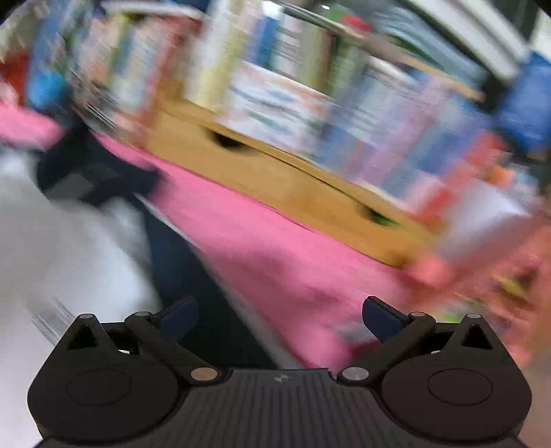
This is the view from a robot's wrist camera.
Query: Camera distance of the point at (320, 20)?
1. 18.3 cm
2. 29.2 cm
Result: 2
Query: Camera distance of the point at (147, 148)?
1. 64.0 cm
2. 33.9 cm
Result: 2
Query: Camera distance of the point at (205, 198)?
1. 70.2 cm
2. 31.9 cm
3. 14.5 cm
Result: 2
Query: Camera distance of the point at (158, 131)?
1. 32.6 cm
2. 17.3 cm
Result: 1
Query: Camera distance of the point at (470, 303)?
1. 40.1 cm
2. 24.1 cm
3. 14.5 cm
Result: 2
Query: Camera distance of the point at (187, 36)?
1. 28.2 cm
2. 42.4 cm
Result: 1
